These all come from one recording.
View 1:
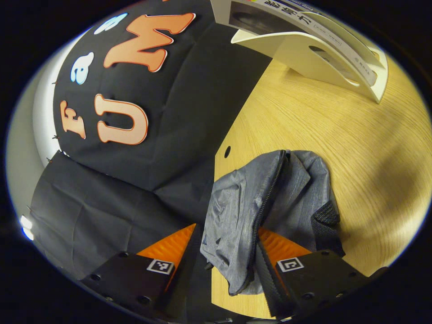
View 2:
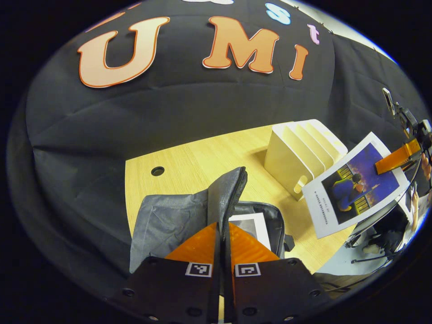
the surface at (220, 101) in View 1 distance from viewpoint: 58.4 cm.
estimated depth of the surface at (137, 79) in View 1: 45.2 cm.
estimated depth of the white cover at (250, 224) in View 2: 35.5 cm.
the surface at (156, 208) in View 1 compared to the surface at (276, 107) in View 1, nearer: The surface at (276, 107) in View 1.
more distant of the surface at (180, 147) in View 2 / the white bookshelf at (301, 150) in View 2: The surface at (180, 147) in View 2.
